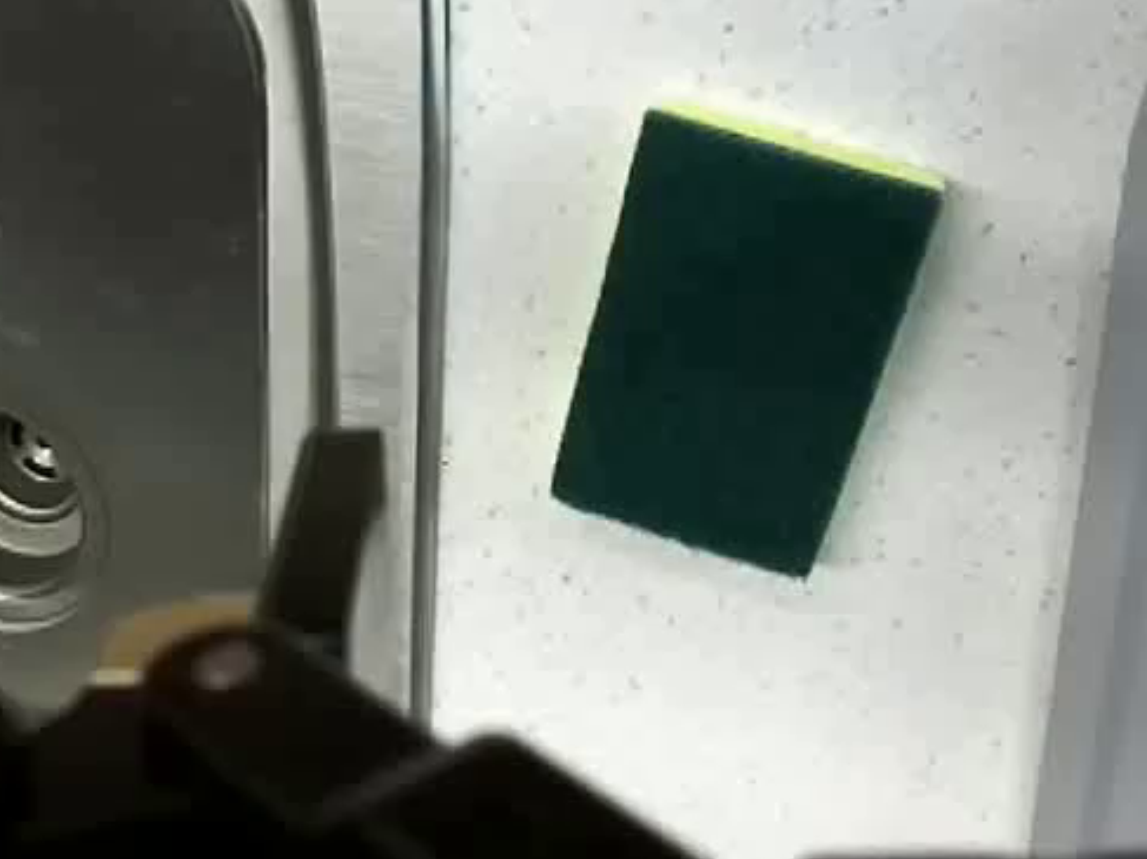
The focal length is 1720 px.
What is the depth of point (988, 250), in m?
0.405
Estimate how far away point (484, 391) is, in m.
0.455
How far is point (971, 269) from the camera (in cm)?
40.8
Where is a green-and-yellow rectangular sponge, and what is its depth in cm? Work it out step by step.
Location: (766, 250)
Opposite edges: (599, 295), (879, 380)
Span in pixels = sqrt((879 - 599)**2 + (380 - 295)**2) = 293 px
Physical span ~ 6.9 cm
Distance from the camera = focal length * physical span / span in pixels = 1720 * 6.9 / 293 = 40.5 cm
